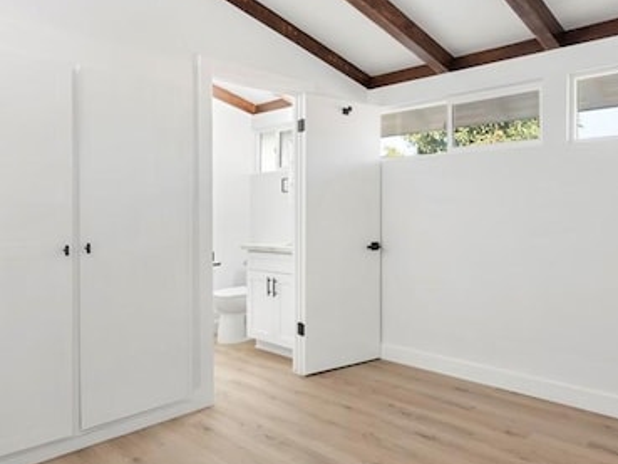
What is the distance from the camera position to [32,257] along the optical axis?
266 centimetres

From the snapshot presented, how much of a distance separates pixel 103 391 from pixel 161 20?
7.02 ft

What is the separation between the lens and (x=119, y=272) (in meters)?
2.97

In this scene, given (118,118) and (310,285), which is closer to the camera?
(118,118)

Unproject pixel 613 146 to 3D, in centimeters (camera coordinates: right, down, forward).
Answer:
(186, -52, 296)

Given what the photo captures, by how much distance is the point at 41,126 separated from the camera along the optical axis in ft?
8.75

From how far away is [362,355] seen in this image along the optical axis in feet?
13.9

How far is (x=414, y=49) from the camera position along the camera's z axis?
3.60m

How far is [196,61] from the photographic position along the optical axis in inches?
131

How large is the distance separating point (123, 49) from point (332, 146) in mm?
1644

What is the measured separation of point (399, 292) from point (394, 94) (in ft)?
5.45

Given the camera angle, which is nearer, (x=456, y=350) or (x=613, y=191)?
(x=613, y=191)

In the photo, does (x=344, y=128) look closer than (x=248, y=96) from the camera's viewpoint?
Yes

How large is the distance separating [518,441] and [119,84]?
2.90 meters

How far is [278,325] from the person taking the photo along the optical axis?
14.6 ft

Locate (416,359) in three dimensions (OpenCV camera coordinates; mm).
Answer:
(875, 1027, 4102)

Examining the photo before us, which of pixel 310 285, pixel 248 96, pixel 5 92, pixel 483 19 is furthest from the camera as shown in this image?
pixel 248 96

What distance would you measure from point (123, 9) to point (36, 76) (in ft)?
2.26

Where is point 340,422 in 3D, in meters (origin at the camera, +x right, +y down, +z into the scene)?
(0.19, 1.11, 3.01)

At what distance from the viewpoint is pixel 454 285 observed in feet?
12.6

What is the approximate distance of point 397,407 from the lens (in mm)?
3220

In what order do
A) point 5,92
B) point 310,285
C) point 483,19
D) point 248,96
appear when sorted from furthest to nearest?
1. point 248,96
2. point 310,285
3. point 483,19
4. point 5,92

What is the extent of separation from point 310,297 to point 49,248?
1.82m
